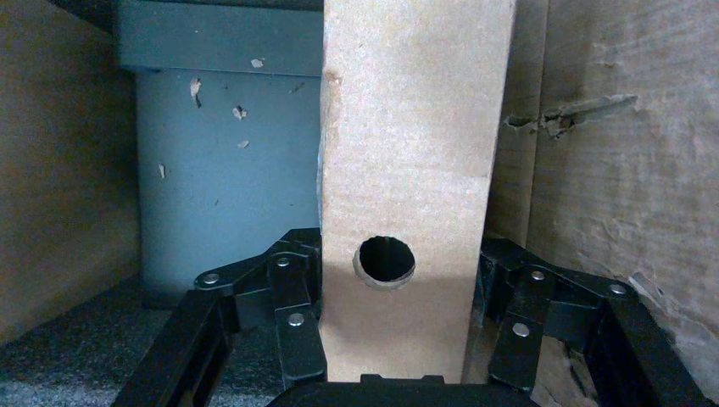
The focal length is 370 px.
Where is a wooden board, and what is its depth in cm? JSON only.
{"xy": [415, 54], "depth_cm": 10.9}
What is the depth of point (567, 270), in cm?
11.3
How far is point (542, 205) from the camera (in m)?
0.138
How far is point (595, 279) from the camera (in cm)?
10.6
